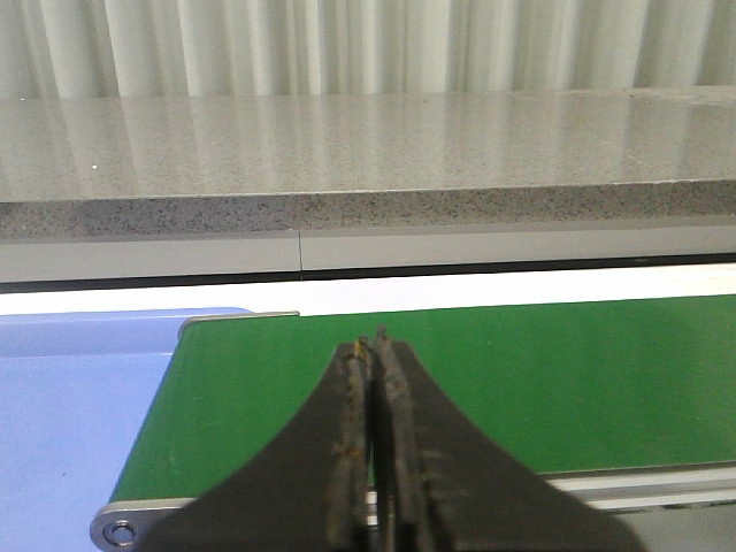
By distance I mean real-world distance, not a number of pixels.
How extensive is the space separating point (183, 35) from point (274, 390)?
876mm

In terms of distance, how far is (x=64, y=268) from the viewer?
22.60 inches

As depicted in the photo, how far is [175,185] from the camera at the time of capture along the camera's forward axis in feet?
1.875

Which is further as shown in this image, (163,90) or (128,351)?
(163,90)

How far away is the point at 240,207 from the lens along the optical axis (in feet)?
1.796

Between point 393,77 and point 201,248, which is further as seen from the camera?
point 393,77

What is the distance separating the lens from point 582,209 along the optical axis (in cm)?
56.8

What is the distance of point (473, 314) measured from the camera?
382 mm

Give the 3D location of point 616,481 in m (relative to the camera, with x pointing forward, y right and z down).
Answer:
(0.255, 0.111, 0.103)

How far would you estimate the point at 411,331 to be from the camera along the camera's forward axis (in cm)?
36.5

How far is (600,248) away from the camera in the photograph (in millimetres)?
606

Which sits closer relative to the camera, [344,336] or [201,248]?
[344,336]

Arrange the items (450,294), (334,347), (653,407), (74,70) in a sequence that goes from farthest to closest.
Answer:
(74,70) > (450,294) > (334,347) > (653,407)

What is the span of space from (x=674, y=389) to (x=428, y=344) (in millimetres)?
137

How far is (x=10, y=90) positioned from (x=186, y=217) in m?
0.747

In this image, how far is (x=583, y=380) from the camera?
1.040 ft

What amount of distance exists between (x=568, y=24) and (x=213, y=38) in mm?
649

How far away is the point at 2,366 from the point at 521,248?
48.4cm

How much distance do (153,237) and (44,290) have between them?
5.23 inches

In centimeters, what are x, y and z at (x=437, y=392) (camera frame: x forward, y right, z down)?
(9.7, 1.2, 2.4)

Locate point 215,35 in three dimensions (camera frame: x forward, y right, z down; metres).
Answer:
(1.030, -0.278, -0.391)

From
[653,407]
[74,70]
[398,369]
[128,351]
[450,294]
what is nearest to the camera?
[398,369]

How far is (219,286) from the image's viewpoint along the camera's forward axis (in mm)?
576
